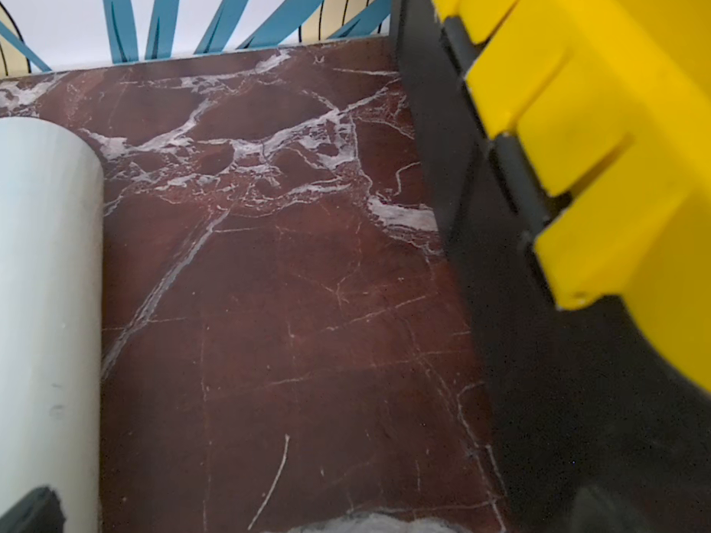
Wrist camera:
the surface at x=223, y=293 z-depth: 252 mm
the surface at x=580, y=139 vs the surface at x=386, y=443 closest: The surface at x=580, y=139
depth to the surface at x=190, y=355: 230 mm
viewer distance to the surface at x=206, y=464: 203 mm
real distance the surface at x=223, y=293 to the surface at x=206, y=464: 77 mm
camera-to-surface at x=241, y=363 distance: 230 mm
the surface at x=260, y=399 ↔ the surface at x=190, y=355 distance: 38 mm
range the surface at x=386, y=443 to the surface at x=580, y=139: 145 mm
